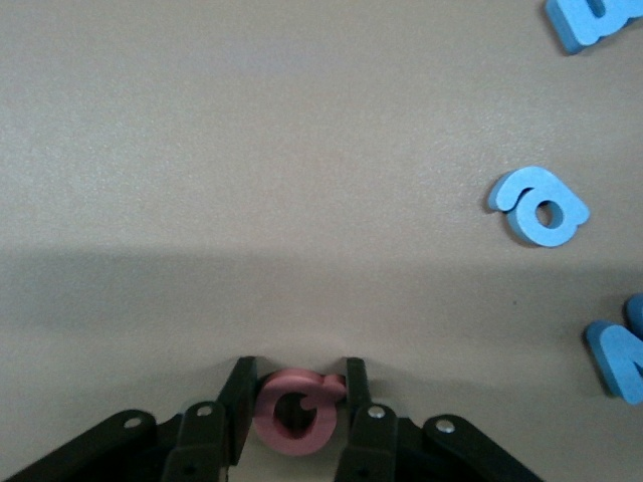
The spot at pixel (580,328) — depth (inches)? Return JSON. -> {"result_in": 6.1}
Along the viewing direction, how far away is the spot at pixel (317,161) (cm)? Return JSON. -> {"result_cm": 15.3}
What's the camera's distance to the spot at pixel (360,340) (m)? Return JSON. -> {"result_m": 0.156}
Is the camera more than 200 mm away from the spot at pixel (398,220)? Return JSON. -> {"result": false}
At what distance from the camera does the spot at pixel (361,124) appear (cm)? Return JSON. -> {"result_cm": 15.2}
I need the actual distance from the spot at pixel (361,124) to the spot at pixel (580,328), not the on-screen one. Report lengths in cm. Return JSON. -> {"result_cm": 12.0}
